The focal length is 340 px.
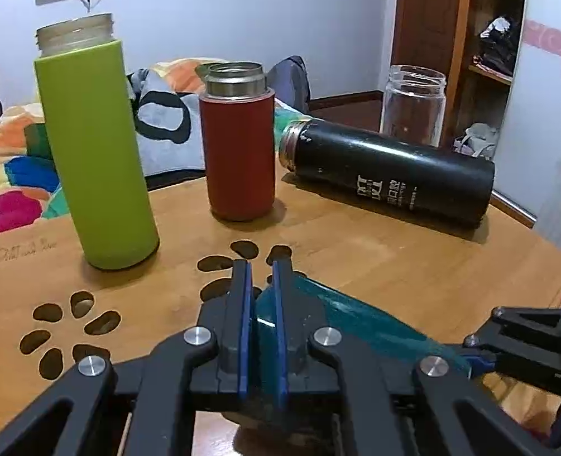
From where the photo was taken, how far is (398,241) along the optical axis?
0.919 feet

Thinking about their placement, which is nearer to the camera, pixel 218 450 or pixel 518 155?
pixel 218 450

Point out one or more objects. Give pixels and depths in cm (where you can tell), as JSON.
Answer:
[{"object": "green bottle", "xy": [93, 152], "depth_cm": 19.3}, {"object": "clear glass jar", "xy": [412, 101]}, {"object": "table", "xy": [375, 257], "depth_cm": 26.5}, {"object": "red flask", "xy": [239, 147], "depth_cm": 26.0}, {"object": "black flask", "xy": [393, 171], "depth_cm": 29.0}]

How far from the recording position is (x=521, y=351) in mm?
128

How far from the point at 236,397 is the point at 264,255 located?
197mm

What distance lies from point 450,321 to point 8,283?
0.34 metres

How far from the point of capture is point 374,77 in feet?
8.04

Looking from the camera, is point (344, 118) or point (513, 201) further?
point (344, 118)

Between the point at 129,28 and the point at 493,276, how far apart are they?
178.4 centimetres

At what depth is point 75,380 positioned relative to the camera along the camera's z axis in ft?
0.21

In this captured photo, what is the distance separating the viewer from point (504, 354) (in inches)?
5.20

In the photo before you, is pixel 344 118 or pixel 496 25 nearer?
pixel 496 25

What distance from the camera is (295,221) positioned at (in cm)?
30.4

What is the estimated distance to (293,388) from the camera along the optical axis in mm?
71

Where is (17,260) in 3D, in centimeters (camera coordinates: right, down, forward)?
(-23.4, 3.8, 24.1)

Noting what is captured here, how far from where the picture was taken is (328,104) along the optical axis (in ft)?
7.66

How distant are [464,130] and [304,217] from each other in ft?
5.50

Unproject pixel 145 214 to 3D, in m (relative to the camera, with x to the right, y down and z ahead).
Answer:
(-0.102, -0.008, 0.246)
